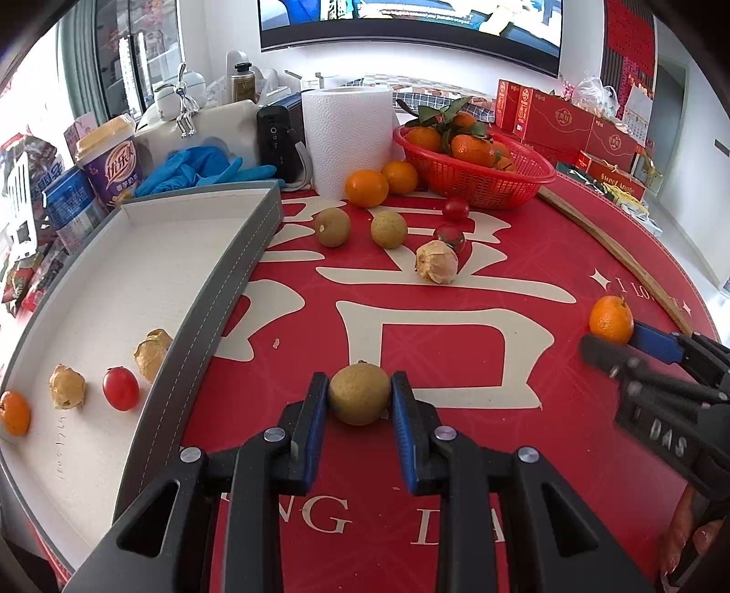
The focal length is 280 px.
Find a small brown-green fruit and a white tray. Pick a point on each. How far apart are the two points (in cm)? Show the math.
Small brown-green fruit: at (358, 387), depth ≈ 10.4 cm
White tray: at (145, 266), depth ≈ 18.6 cm
Offset across the image ≈ 19.2 cm
Depth offset = 18.6 − 10.4 = 8.2 cm
Distance = √(offset across the image² + depth offset²) = √(19.2² + 8.2²) = 20.9 cm
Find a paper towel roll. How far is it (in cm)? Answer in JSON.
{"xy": [348, 122], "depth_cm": 18.6}
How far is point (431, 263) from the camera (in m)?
0.154
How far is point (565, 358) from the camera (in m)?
0.132
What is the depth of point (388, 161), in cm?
22.9
